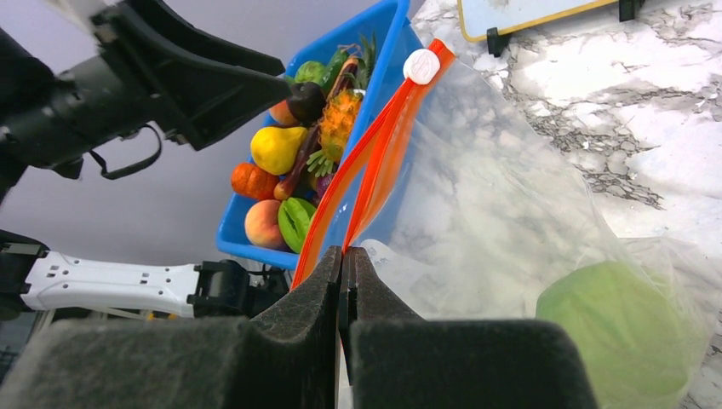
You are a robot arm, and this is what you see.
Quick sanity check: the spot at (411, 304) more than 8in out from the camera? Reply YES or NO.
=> YES.
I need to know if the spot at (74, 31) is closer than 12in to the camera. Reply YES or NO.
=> NO.
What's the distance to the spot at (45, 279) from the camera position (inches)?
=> Roughly 17.7in.
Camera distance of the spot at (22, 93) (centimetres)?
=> 25.1cm or so.
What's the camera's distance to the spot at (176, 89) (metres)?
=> Roughly 0.255m.
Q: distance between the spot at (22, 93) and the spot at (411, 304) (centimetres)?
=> About 39.0cm apart.
